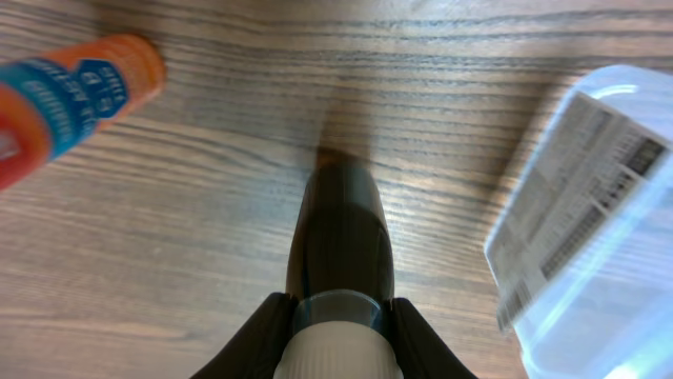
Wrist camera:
How far does the point at (299, 316) lie from the point of view of this shot? No need to be exact. Reply in plain English.
Answer:
The camera is separated from the point at (299, 316) by 8 centimetres.
What distance is the point at (535, 106) from the camera at? No need to be exact. Reply in plain English.
Answer:
The point at (535, 106) lies at roughly 15 centimetres from the camera.
Give me the depth of the point at (415, 35). No need to be exact. Reply in plain English.
Answer:
The camera is separated from the point at (415, 35) by 14 centimetres.
Distance of the point at (513, 204) from the lens? No need to be exact. Reply in plain English.
Answer:
The distance from the camera to the point at (513, 204) is 17 centimetres.
I want to know how far the point at (57, 274) is from the camera. No need to be exact. Reply in plain English.
Answer:
The distance from the camera to the point at (57, 274) is 22 centimetres.
How far away does the point at (394, 251) sit from the point where this was shot? No need to be exact. Reply in plain English.
Answer:
The point at (394, 251) has a depth from the camera of 20 centimetres.
Estimate depth: the point at (563, 130). No need to be exact. Reply in plain English.
Answer:
Measured from the camera, the point at (563, 130) is 14 centimetres away.
